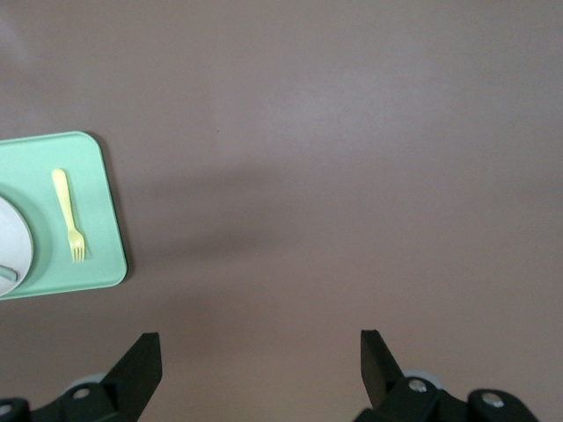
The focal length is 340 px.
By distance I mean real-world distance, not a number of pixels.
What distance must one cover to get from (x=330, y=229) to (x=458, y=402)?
0.482 meters

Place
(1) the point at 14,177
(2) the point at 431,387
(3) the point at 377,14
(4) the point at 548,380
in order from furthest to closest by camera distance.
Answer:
(4) the point at 548,380 > (1) the point at 14,177 > (3) the point at 377,14 > (2) the point at 431,387

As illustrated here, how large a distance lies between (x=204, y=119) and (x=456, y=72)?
1.340 ft

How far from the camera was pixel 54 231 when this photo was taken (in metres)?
0.578

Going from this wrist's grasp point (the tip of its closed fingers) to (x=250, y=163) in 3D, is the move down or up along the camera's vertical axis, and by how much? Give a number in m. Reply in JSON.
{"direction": "up", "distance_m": 0.141}

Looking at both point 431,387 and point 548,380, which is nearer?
point 431,387

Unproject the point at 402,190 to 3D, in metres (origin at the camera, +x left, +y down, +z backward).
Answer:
(-0.200, -0.037, -0.572)

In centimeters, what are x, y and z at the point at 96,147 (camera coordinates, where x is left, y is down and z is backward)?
(30.4, -10.6, -54.9)

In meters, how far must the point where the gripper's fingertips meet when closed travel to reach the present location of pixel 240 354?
0.515

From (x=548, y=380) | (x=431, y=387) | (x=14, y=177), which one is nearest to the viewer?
(x=431, y=387)

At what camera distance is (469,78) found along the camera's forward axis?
1.762ft

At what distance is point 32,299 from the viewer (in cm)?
60.5

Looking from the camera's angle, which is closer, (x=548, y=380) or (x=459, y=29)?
(x=459, y=29)

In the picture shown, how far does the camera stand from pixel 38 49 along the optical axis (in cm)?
52.3

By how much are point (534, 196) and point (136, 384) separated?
66.7 centimetres

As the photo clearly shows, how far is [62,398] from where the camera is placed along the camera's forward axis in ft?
0.333

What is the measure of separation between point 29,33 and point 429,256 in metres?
0.740

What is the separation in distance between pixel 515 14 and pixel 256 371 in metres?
0.739

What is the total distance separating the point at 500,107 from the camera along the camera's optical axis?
0.546 metres

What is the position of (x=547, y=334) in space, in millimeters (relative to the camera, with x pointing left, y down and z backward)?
(-491, 228, -628)

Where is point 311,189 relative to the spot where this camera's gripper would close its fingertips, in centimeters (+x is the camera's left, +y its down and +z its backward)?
(-5.8, -9.8, -40.7)

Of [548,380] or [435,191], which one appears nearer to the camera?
[435,191]

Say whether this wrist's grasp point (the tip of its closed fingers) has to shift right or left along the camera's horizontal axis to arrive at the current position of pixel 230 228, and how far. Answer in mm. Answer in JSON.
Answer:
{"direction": "left", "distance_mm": 81}

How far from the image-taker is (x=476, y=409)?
0.305 ft

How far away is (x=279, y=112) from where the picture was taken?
546mm

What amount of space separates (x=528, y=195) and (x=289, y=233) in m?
0.412

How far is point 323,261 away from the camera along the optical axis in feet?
1.955
